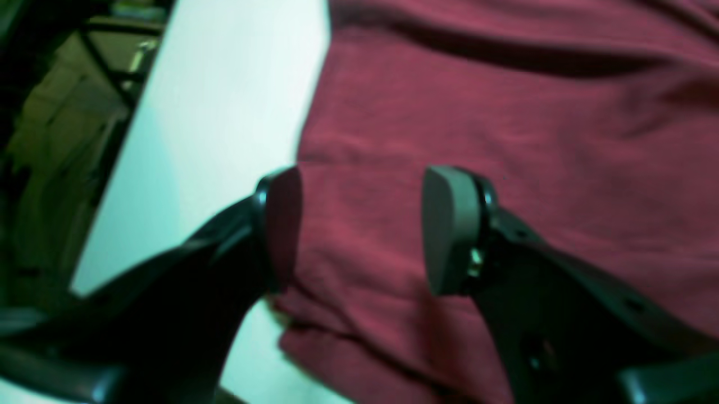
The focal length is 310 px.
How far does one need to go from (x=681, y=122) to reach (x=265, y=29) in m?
0.293

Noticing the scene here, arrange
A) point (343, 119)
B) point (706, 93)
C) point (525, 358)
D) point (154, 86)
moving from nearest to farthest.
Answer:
1. point (525, 358)
2. point (706, 93)
3. point (343, 119)
4. point (154, 86)

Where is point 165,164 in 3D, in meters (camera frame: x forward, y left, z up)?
(0.274, 0.180, 0.037)

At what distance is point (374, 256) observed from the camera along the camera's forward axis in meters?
0.184

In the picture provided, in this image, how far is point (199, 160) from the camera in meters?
0.259

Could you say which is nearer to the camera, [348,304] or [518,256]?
[518,256]

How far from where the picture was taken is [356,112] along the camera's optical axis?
212 millimetres

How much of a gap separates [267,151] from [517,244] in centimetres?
20.0

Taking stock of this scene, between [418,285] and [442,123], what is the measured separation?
98 mm

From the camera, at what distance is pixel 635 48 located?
15.6cm

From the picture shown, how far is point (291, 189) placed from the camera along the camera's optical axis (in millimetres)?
106

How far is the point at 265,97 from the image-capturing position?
24.6 centimetres

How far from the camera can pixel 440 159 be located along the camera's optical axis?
0.182 meters

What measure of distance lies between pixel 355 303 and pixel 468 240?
11.4 cm

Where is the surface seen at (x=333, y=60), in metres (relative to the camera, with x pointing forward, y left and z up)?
(0.230, 0.024, 0.109)

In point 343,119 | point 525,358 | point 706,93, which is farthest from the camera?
point 343,119

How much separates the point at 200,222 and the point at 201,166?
4.9 cm

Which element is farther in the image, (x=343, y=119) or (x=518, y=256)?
(x=343, y=119)

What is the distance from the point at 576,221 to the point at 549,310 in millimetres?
109

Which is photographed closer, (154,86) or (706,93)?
(706,93)

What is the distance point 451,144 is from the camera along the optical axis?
18.2 centimetres

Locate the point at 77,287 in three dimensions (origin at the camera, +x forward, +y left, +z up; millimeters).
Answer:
(278, 266, -76)

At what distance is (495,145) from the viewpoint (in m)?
0.173
